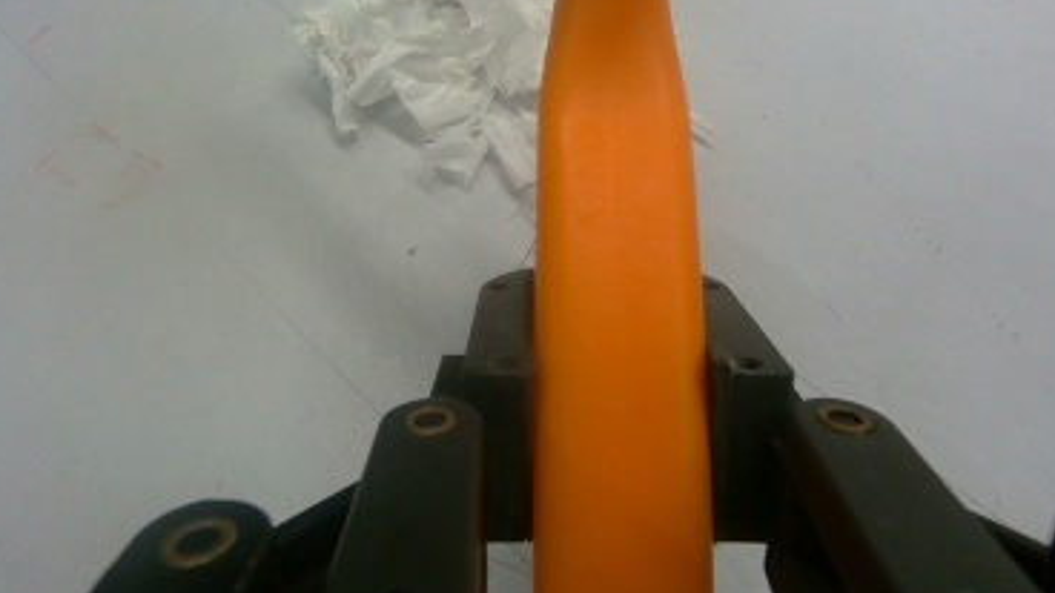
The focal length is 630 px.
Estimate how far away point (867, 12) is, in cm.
26.9
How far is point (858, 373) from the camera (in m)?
0.188
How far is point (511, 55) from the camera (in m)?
0.231
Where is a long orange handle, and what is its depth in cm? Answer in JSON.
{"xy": [623, 525], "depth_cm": 7.3}
